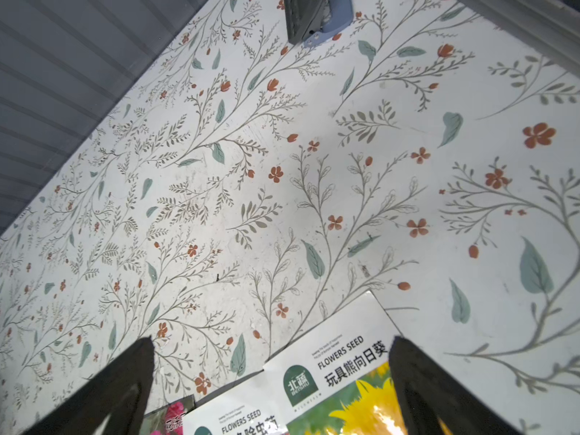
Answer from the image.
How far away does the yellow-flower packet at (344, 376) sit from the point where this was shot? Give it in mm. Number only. 193
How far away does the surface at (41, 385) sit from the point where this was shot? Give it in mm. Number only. 340
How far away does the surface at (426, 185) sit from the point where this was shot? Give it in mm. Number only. 200
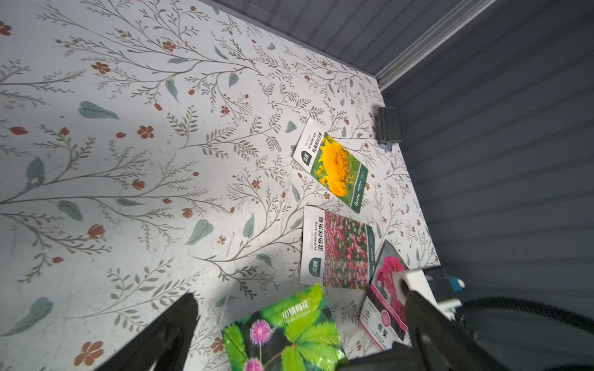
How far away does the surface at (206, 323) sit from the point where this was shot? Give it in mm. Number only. 220
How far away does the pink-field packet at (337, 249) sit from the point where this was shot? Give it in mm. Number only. 354
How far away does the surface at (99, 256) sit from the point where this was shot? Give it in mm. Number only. 190
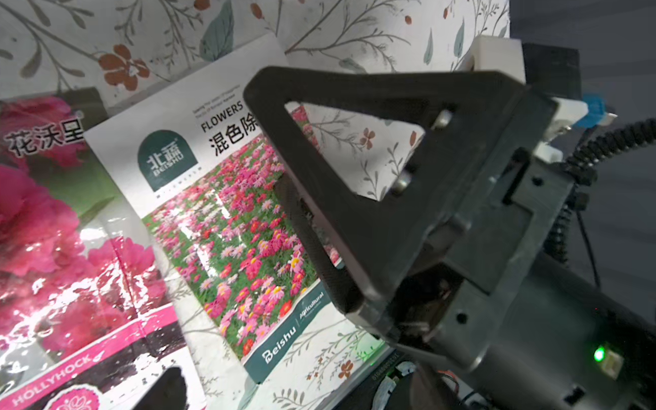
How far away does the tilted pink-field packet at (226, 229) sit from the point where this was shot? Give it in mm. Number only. 188
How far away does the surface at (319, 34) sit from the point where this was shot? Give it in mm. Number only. 208
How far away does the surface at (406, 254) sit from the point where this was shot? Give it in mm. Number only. 101
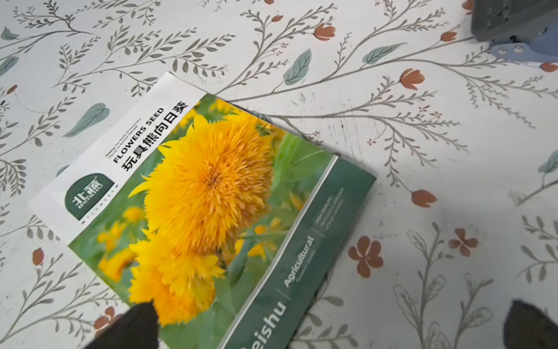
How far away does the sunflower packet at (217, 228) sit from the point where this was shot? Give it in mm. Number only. 205
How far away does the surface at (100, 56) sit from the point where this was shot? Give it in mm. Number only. 305
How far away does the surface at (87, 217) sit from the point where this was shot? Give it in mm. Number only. 234
